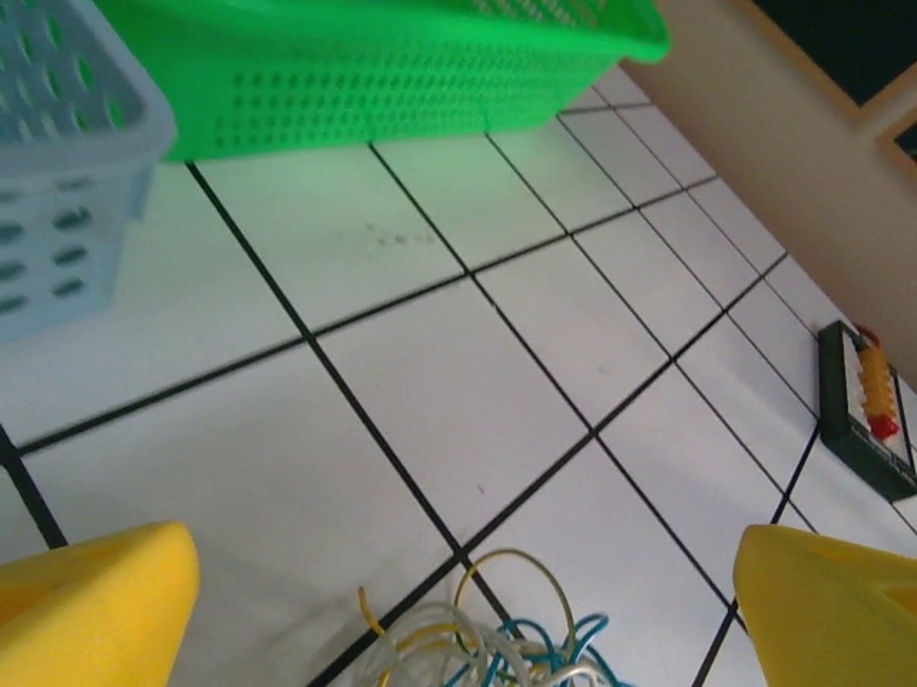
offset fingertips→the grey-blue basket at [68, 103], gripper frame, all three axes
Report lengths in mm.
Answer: left by 109 millimetres, then up by 64 millimetres, then forward by 99 millimetres
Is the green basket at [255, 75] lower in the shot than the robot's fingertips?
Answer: no
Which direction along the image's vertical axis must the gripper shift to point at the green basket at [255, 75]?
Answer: up
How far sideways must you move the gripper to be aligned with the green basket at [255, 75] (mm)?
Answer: left by 73 millimetres
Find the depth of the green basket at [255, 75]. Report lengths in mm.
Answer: 199 millimetres
